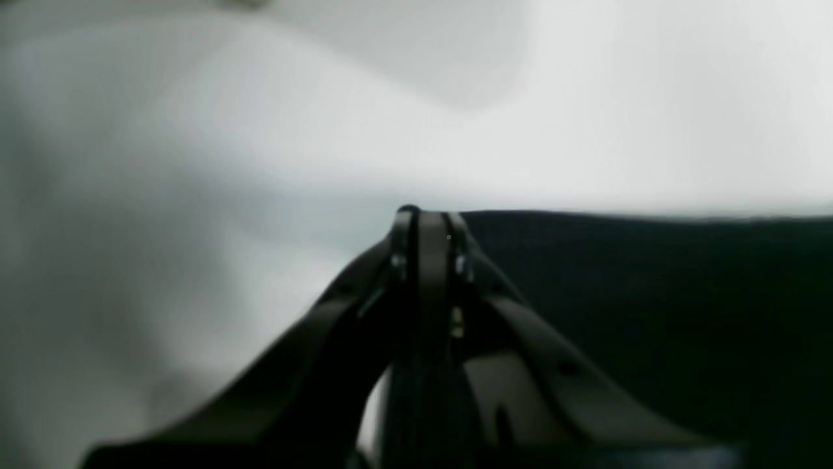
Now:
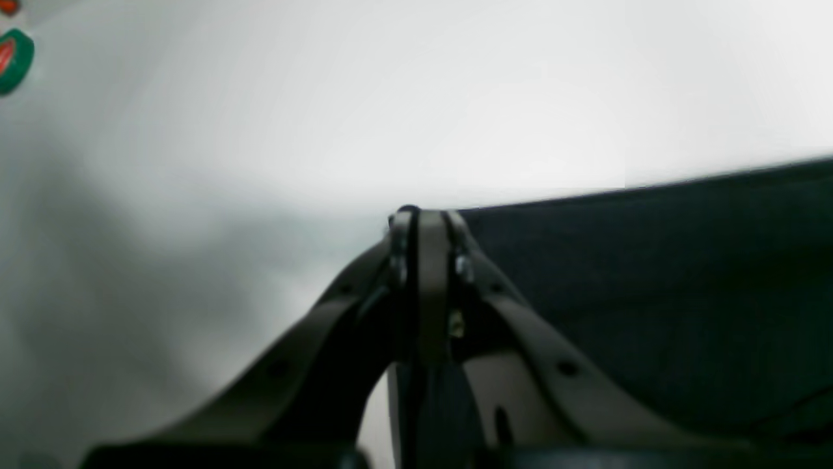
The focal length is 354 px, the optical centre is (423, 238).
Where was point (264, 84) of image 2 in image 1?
[255, 172]
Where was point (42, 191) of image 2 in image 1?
out of view
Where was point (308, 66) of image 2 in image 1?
[310, 162]
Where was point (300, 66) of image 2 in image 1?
[300, 160]
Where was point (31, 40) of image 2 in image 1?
out of view
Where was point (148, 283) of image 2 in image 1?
[59, 396]
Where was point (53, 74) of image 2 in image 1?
out of view
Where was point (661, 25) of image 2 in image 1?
[669, 191]
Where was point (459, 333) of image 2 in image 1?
on the gripper
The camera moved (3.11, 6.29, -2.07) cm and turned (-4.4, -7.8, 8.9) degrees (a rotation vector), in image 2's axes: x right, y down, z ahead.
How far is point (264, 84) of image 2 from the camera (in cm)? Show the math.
In image 1: (255, 172)
Lens distortion: small
Without the rotation = (255, 172) rotated by (4.4, 7.8, -8.9) degrees = (299, 170)
Parallax in y = 170 − 84 = 86 px
Pixels from centre = 170 − 238 = -68 px
Depth = (focal length × move down − pixels from centre × move ahead) / parallax = (354 × 6.29 − (-68) × (-2.07)) / 86 = (2226.66 − 140.76) / 86 = 2085.9 / 86 = 24.3 cm
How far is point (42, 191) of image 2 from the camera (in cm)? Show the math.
In image 1: out of view, so can't triangulate
Depth by eye ≈ 24.1 cm
